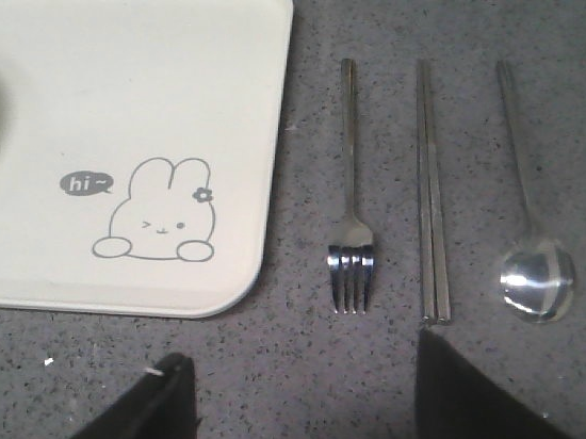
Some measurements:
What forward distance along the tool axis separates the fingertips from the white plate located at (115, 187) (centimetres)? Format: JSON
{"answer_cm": 20.8}

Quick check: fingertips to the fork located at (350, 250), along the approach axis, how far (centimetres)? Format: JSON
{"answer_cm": 16.7}

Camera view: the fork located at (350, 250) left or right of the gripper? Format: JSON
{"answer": "right"}

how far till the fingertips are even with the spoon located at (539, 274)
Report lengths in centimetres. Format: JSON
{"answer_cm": 15.5}

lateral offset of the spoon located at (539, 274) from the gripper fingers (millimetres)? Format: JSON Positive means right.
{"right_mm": 122}

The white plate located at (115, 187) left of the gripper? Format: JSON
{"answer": true}

